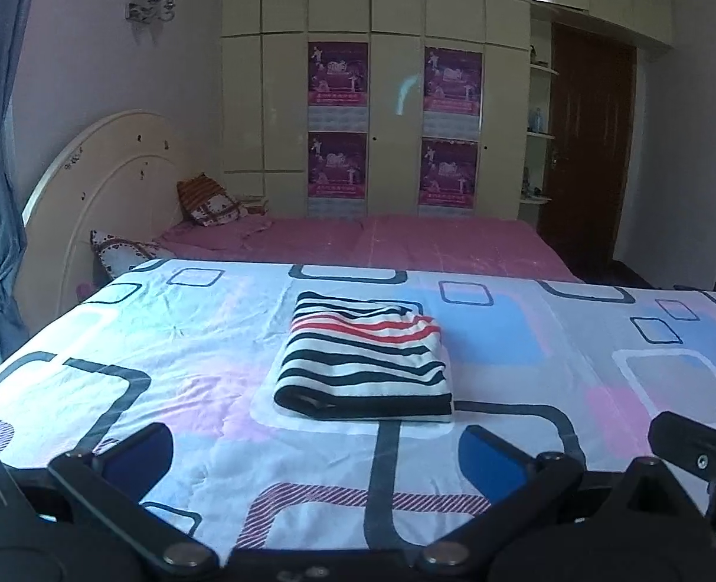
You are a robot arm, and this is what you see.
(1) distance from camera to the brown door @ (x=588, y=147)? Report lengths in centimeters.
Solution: 309.5 cm
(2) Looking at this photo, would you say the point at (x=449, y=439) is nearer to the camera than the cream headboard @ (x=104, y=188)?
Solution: Yes
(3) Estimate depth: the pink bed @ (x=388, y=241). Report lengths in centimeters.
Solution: 191.1 cm
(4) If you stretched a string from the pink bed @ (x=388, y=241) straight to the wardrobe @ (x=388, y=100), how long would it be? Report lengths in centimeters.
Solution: 121.2 cm
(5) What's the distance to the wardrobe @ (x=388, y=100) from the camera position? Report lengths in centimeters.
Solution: 260.1 cm
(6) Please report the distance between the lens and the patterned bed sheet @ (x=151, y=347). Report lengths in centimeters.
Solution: 59.9 cm
